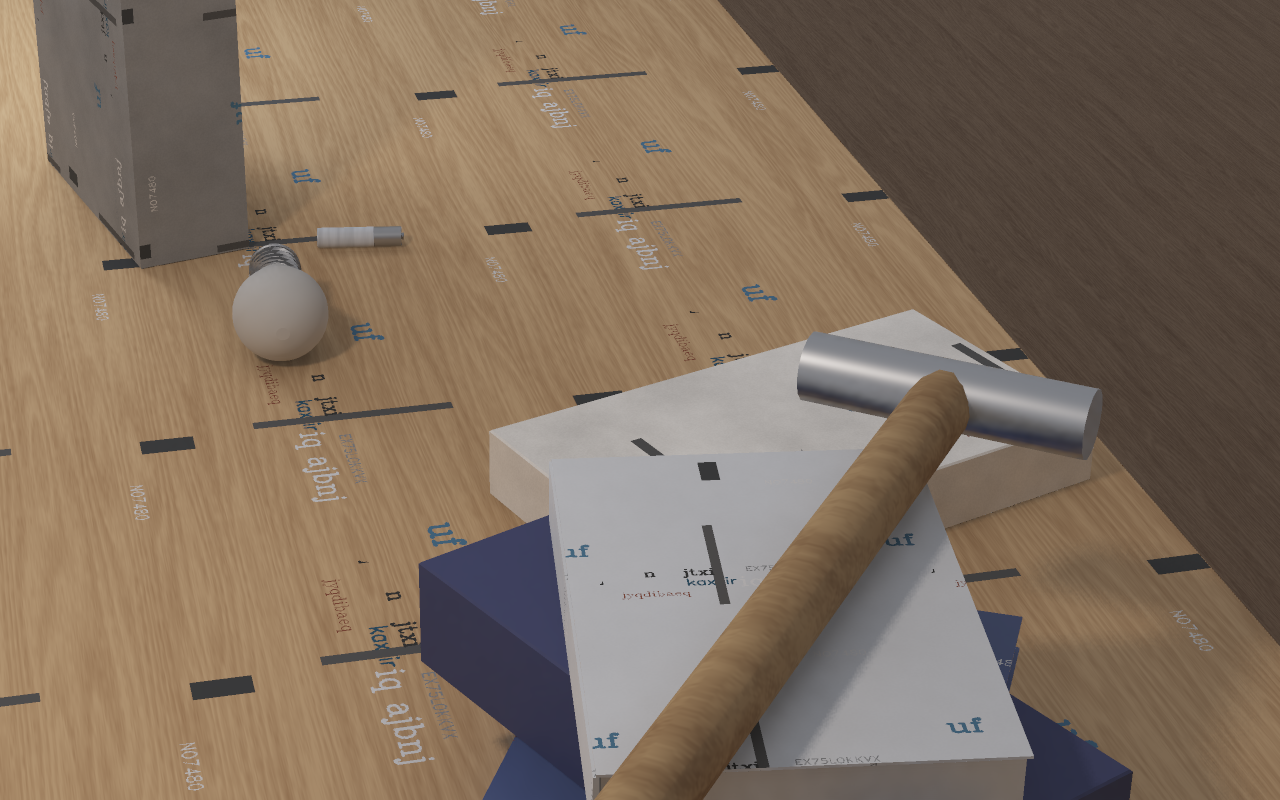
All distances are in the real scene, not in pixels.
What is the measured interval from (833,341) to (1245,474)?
220.8cm

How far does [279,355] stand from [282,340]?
0.036ft

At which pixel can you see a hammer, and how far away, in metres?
(844, 536), 0.877 metres

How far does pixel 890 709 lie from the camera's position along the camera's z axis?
831 mm

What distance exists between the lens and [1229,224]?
3.76 m

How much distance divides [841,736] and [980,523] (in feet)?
1.15

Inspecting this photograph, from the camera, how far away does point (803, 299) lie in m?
1.35

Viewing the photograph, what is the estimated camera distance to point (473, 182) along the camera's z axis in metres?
1.48

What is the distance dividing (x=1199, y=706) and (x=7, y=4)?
1006mm

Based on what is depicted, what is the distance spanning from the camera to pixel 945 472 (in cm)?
113.4

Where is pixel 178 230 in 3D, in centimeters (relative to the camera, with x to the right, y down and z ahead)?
(-23.7, -8.7, 137.0)

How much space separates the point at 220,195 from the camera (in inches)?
54.05

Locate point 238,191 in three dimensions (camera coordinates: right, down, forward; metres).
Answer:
(-0.207, -0.108, 1.377)

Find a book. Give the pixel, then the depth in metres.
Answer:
(855, 690), 0.840 metres

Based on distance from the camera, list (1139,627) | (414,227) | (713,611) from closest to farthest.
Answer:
1. (713,611)
2. (1139,627)
3. (414,227)

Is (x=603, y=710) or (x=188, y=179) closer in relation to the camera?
(x=603, y=710)

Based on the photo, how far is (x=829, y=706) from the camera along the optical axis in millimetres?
832

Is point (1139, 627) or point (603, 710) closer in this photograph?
point (603, 710)

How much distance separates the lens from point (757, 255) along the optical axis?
4.587ft
